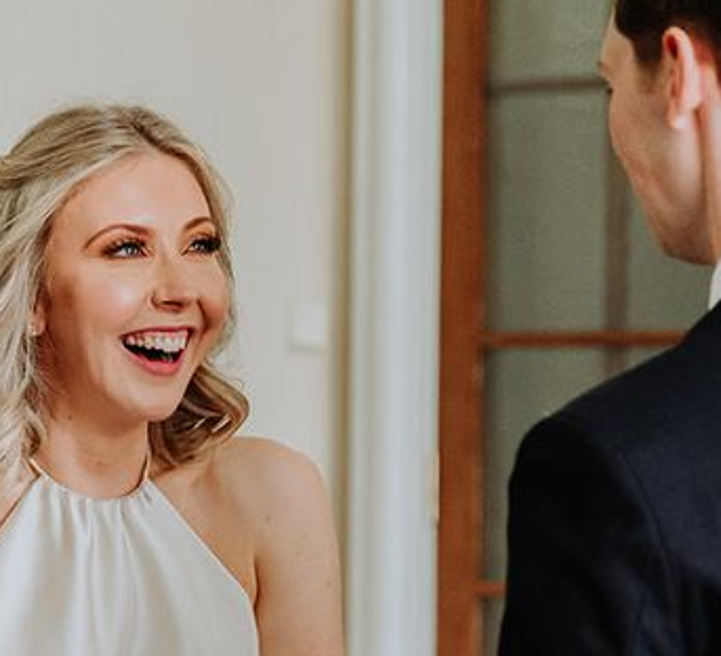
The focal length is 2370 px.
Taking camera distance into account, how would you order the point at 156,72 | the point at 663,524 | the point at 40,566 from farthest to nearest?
the point at 156,72 → the point at 40,566 → the point at 663,524

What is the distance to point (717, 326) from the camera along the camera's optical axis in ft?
6.30

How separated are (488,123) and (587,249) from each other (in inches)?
15.3

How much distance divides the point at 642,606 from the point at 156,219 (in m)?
0.91

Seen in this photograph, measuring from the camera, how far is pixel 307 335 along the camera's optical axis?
544 centimetres

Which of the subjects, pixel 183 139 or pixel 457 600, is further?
pixel 457 600

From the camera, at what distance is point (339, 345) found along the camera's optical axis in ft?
18.1

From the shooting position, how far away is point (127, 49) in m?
4.99

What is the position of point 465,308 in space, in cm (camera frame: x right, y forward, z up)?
(24, 544, 5)

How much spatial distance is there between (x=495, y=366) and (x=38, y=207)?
3.00 metres

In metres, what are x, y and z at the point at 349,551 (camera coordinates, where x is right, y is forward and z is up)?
(-0.02, 5.44, -0.51)

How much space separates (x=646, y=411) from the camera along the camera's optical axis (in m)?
1.84

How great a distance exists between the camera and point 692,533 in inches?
71.0

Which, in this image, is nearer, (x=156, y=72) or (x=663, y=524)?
(x=663, y=524)

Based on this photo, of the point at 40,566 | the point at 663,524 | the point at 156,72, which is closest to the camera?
the point at 663,524

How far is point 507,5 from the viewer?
17.9 ft

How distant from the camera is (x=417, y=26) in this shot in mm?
5464

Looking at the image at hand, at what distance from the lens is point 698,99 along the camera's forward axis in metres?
1.92

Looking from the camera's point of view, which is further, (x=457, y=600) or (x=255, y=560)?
(x=457, y=600)

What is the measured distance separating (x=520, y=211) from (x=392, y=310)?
37 cm

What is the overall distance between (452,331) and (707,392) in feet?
11.8

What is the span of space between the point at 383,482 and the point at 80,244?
2.93 meters

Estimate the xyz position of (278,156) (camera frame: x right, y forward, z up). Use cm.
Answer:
(-19, 543, 39)
